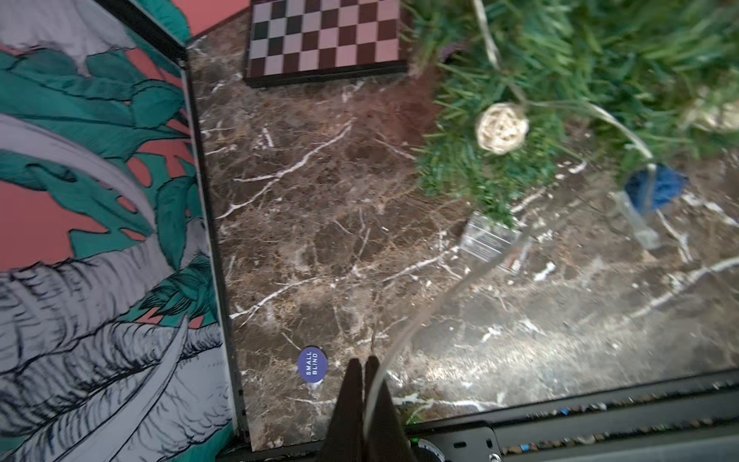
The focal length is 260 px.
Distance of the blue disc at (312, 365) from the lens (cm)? 38.6 cm.
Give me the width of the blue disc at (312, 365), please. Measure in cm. 4.8 cm.
